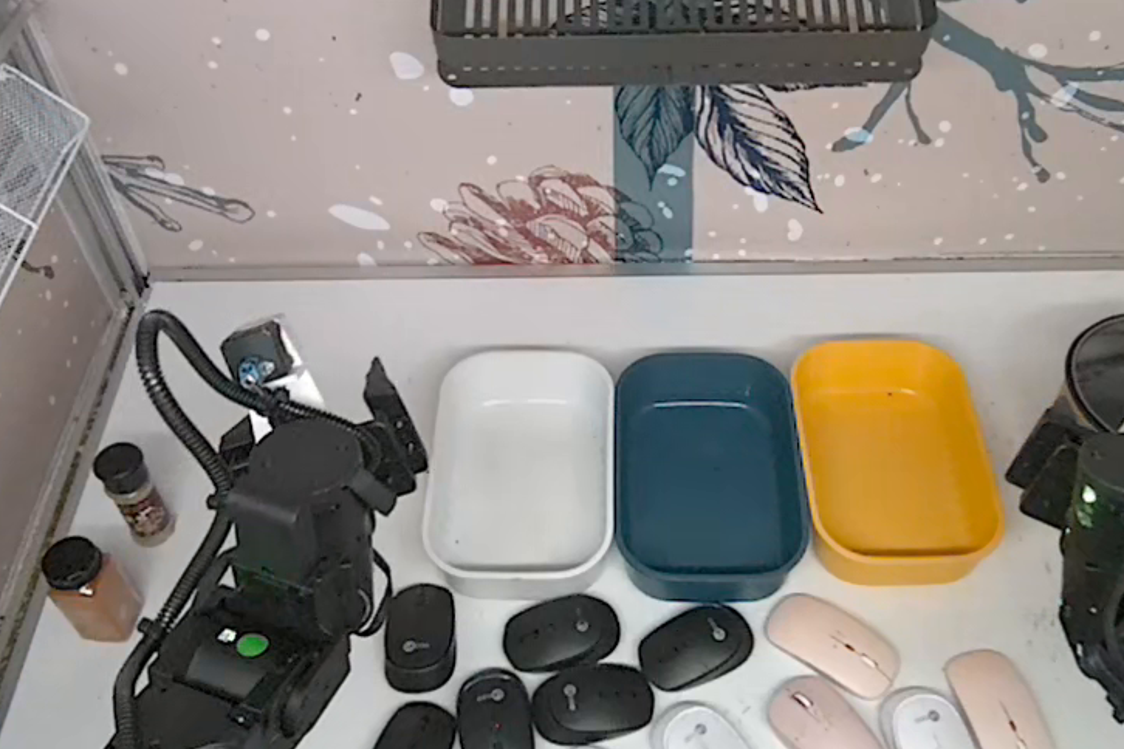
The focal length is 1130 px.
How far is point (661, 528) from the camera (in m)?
1.015
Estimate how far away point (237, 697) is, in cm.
55.2
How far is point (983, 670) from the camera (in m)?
0.929
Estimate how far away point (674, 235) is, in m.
1.249
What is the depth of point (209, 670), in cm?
56.7
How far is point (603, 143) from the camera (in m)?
1.164
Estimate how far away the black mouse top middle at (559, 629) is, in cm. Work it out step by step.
Edges: (500, 629), (618, 629)
Actual span ~ 9.9 cm
Span in pixels = 618 - 500 = 118 px
Distance = focal length * actual span / span in pixels = 1130 * 9.9 / 118 = 94.8 cm
